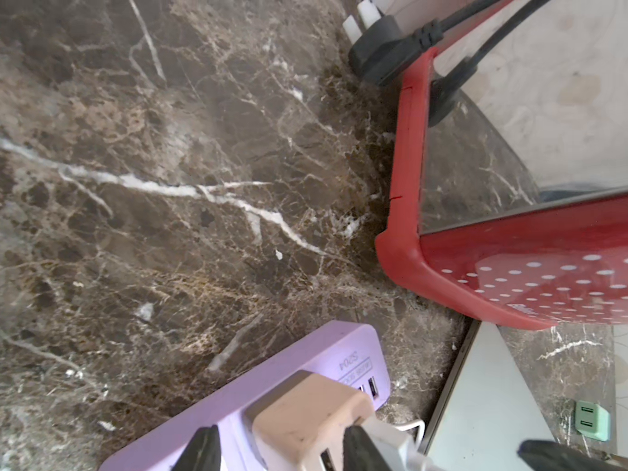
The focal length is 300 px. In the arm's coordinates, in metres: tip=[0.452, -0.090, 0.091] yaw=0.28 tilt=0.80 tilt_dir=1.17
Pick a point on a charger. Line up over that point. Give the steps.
Charger: at (305, 447)
Where the gripper would land: (198, 389)
Offset right in the image ≈ 0.013 m
Offset up in the image ≈ -0.005 m
Image right, in the arm's axes = (cos(yaw), sin(yaw)) = (cos(0.28), sin(0.28)) = (0.961, 0.276)
Image up, in the arm's axes = (-sin(yaw), cos(yaw)) = (-0.276, 0.961)
Move = offset right · image right + offset up · image up = 0.013 · (0.961, 0.276) + (-0.005) · (-0.276, 0.961) = (0.014, -0.001) m
New position = tip + move = (0.452, -0.090) + (0.014, -0.001) = (0.466, -0.091) m
Length of the move = √(0.014² + (-0.001)²) = 0.014 m
Already lined up (within 0.02 m)? 0.014 < 0.02, so yes
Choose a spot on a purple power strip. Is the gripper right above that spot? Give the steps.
Purple power strip: at (294, 358)
Where the gripper would land: (198, 389)
Offset right in the image ≈ 0.048 m
Offset up in the image ≈ 0.014 m
Image right, in the arm's axes = (cos(yaw), sin(yaw)) = (cos(0.28), sin(0.28)) = (0.961, 0.276)
Image up, in the arm's axes = (-sin(yaw), cos(yaw)) = (-0.276, 0.961)
Move = offset right · image right + offset up · image up = 0.048 · (0.961, 0.276) + 0.014 · (-0.276, 0.961) = (0.042, 0.027) m
New position = tip + move = (0.452, -0.090) + (0.042, 0.027) = (0.494, -0.063) m
Length of the move = √(0.042² + 0.027²) = 0.050 m
Lined up (within 0.02 m)? 0.050 ≥ 0.02, so no
